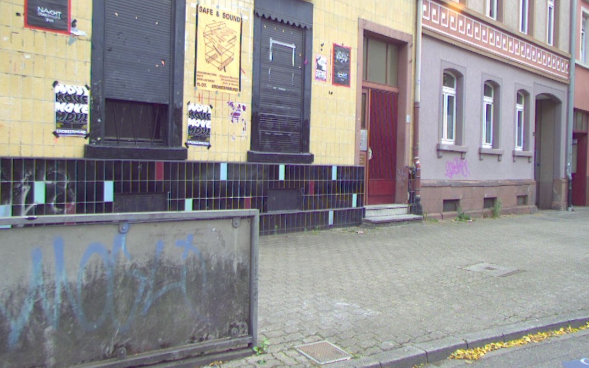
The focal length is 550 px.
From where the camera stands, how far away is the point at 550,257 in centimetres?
867

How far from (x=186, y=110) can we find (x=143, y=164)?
1066mm

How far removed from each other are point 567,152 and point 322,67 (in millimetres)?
12937

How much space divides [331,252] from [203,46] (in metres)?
3.39

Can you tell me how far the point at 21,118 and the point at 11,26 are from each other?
3.24 ft

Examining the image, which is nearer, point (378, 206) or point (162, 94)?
point (162, 94)

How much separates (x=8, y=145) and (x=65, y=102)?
32.5 inches

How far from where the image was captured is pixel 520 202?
16.4 m

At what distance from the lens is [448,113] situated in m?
13.5

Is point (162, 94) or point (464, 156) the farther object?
point (464, 156)

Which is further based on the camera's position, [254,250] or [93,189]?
[254,250]

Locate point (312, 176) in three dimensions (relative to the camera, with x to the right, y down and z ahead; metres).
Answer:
(0.30, -0.13, 9.51)

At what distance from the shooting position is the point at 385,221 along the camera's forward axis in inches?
419

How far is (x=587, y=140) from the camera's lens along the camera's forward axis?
71.2ft

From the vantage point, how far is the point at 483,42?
46.9 ft

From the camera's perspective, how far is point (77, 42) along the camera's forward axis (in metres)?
6.41

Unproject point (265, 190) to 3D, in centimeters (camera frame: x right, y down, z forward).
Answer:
(-48, 10, 874)

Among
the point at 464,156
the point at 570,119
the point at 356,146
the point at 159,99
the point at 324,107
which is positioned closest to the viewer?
the point at 159,99

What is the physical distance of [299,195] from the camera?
943 cm

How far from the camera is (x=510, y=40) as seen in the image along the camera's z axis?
50.8ft

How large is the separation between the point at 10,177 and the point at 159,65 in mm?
2477

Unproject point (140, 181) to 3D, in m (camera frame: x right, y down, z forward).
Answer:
(-2.03, -0.03, 7.04)

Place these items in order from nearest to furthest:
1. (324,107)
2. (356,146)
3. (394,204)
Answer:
(324,107), (356,146), (394,204)
